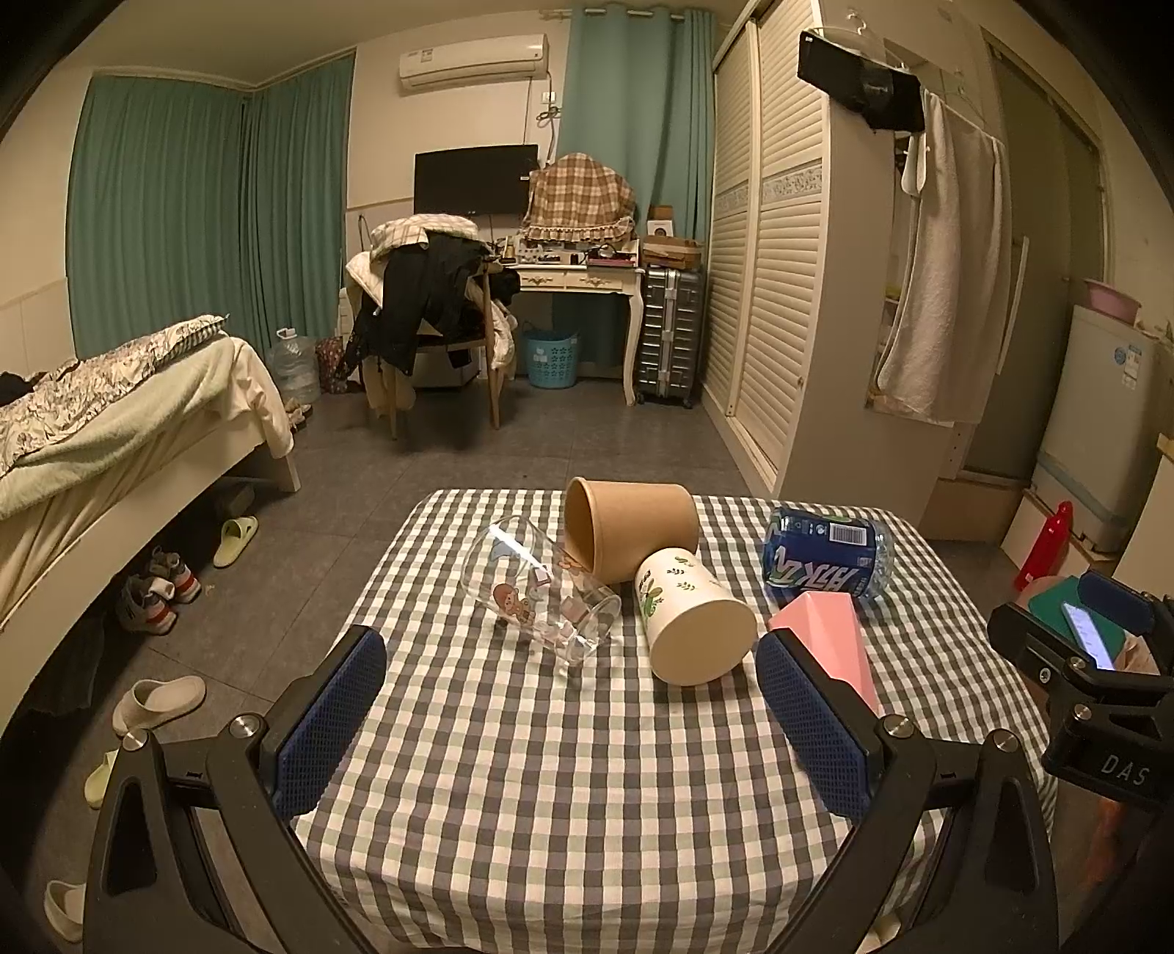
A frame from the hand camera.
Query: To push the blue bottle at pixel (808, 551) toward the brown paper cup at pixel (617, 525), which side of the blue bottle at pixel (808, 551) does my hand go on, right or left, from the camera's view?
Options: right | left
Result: right
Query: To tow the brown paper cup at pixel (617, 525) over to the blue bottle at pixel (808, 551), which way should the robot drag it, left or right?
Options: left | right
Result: right
